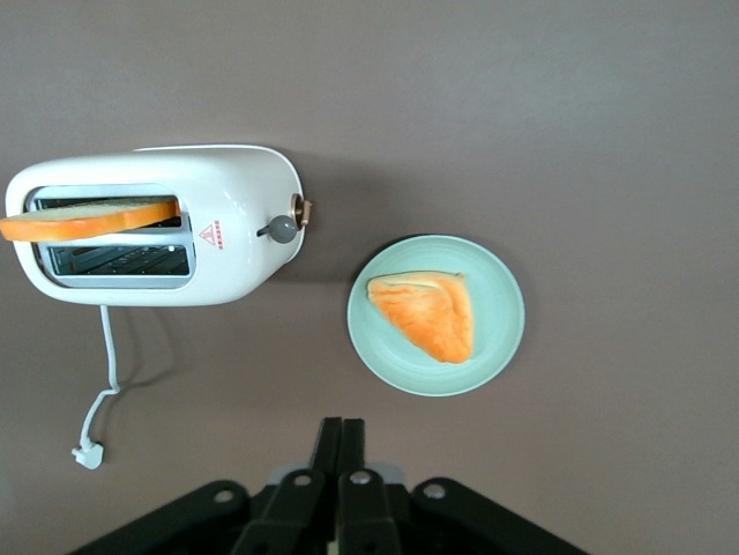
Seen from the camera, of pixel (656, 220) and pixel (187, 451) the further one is pixel (187, 451).
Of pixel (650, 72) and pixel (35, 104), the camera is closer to pixel (650, 72).
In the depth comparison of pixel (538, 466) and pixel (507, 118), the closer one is pixel (507, 118).
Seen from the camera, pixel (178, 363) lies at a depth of 23 inches.
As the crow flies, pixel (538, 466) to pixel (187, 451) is 19 inches.
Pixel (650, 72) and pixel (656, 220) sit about 6 inches from each other.
